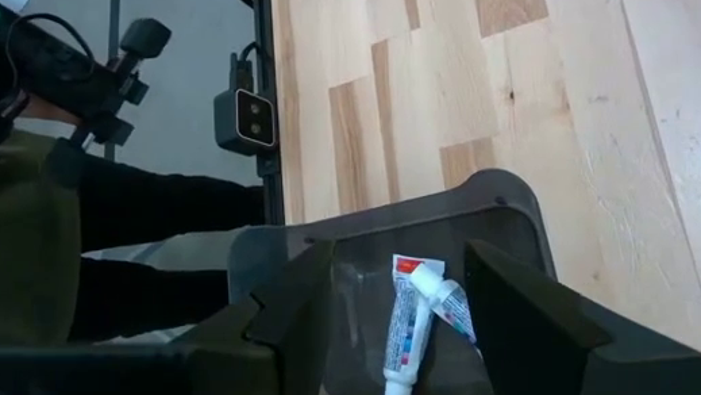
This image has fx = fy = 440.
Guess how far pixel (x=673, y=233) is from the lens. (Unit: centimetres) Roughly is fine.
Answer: 25cm
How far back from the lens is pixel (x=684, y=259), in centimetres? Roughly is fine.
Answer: 24cm
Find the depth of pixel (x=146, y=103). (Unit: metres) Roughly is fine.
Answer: 1.91m
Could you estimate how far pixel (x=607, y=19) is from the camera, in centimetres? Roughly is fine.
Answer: 28cm
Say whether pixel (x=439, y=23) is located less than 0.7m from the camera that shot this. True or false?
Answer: true
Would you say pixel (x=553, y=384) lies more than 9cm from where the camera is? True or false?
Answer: false
